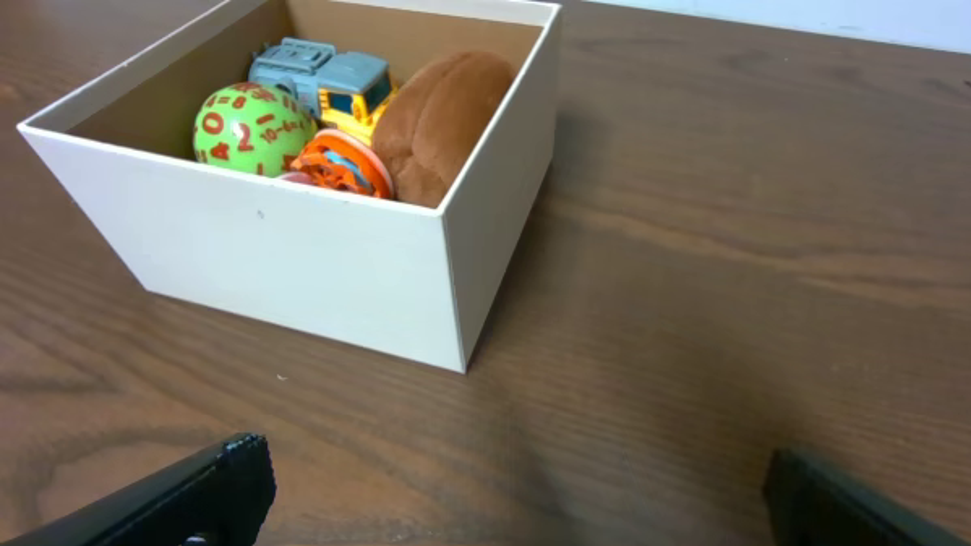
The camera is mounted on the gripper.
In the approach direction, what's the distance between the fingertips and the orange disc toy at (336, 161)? 7.5 inches
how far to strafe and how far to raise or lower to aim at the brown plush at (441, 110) Left: 1.5 inches and up: 1.7 inches
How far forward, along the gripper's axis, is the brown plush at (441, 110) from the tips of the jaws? 7.9 inches
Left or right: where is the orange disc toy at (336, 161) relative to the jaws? Left
